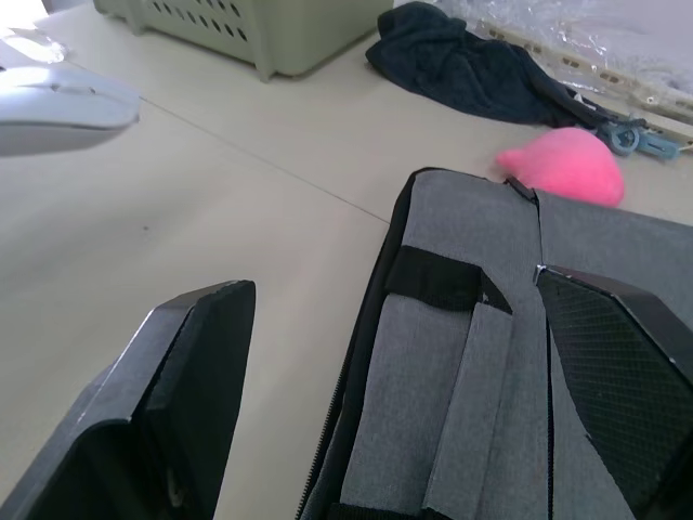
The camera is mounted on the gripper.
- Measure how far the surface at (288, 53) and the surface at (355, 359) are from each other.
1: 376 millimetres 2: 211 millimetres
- 1
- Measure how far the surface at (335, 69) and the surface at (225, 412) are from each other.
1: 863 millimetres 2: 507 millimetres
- 2
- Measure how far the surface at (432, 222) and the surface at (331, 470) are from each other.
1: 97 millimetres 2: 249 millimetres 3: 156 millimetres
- 3
